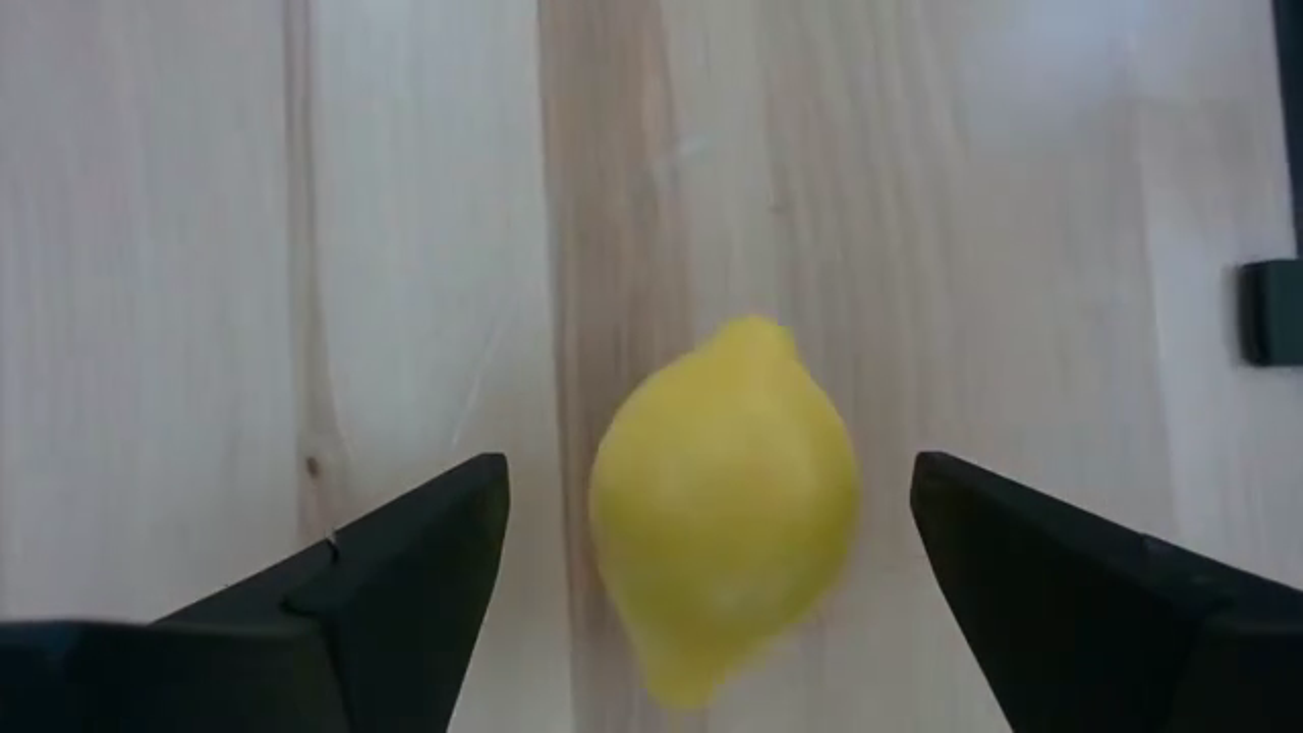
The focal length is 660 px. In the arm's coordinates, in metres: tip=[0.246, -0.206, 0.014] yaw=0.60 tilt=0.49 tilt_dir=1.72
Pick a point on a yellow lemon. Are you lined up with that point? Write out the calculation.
Yellow lemon: pixel (725, 475)
Where the gripper would land: (717, 487)
Error right in the image ≈ -0.003 m
Error up in the image ≈ 0.003 m
Image right, in the arm's axes = (cos(yaw), sin(yaw)) = (cos(0.60), sin(0.60)) = (0.825, 0.565)
Image up, in the arm's axes = (-sin(yaw), cos(yaw)) = (-0.565, 0.825)
Move = error right × image right + error up × image up = -0.003 × (0.825, 0.565) + 0.003 × (-0.565, 0.825) = (-0.004, 0.001) m
Target = tip + move = (0.246, -0.206) + (-0.004, 0.001) = (0.242, -0.205) m
Distance to move = √((-0.004)² + 0.001²) = 0.004 m
Lined up (within 0.02 m)? 0.004 < 0.02, so yes
